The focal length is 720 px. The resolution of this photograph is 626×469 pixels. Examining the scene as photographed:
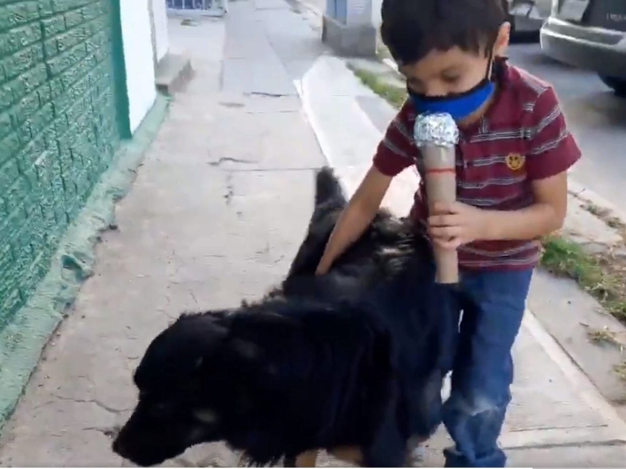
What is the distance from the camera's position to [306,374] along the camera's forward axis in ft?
4.81

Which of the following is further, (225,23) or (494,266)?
(225,23)

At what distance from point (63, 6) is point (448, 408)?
288cm

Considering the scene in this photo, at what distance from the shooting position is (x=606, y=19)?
6.18 m

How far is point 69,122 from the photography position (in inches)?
145

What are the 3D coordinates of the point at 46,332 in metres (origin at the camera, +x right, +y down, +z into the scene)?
(-1.03, 0.38, 2.80)

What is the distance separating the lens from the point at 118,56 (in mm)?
4922

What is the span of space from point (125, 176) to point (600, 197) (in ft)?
9.83

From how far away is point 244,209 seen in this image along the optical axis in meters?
4.18

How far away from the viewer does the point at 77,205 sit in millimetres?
3742

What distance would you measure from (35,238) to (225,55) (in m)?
6.86

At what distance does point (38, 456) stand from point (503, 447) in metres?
1.47

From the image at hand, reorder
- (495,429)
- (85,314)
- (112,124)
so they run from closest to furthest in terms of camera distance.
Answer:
(495,429) < (85,314) < (112,124)

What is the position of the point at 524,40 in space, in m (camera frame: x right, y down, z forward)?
(3.06, -2.81, 10.45)

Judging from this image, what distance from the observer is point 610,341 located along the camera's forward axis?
2.95 meters

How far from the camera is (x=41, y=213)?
3152 millimetres

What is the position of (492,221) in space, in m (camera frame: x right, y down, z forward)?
(0.39, -0.03, 1.55)

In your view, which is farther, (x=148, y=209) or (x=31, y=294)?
(x=148, y=209)

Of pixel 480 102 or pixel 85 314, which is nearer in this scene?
pixel 480 102

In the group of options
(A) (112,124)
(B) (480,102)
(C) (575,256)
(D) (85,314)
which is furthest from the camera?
(A) (112,124)

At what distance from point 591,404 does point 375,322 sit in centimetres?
135

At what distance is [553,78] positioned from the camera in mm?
8102

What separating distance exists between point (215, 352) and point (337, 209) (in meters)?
0.81
